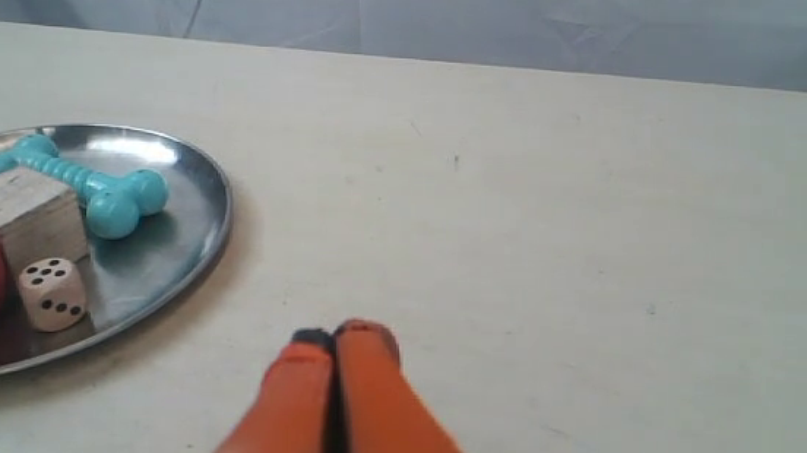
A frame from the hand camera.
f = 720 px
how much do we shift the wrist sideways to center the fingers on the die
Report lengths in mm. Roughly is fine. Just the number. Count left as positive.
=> +145
